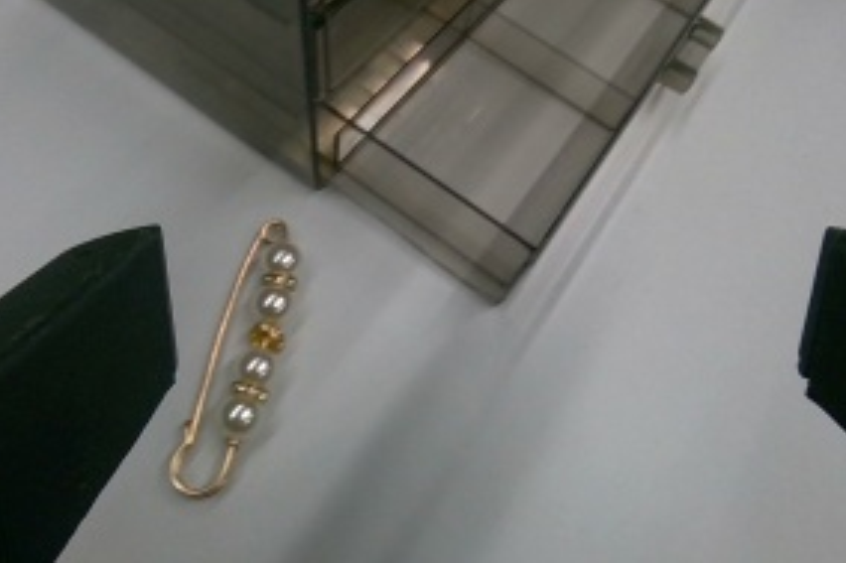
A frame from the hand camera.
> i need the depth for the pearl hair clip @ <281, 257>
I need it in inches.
7.2
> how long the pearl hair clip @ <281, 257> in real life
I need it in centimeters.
7.4
